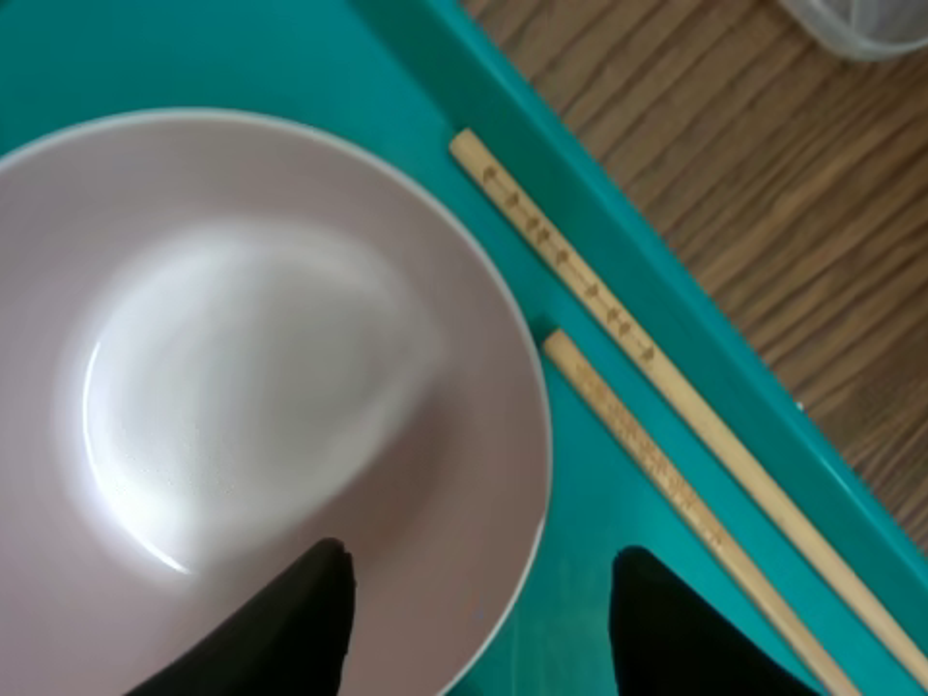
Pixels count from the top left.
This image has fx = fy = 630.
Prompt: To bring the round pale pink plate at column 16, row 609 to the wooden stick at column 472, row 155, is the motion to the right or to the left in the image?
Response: right

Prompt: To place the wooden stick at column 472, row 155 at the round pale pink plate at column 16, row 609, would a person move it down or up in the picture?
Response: down

